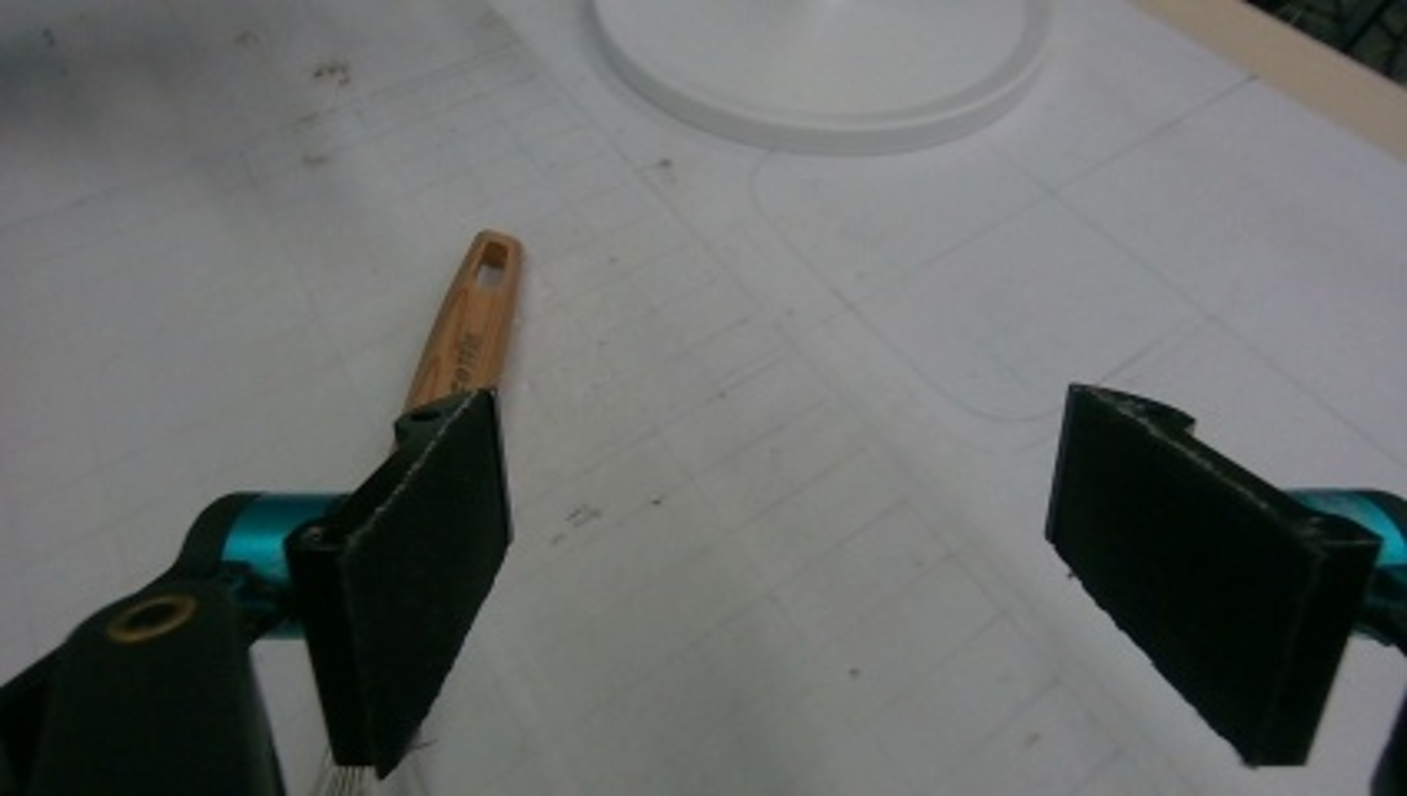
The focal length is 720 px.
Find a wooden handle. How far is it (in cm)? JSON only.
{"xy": [466, 346], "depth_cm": 21.0}
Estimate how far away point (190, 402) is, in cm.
22.1
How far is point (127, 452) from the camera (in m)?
0.21
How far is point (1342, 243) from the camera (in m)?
0.26
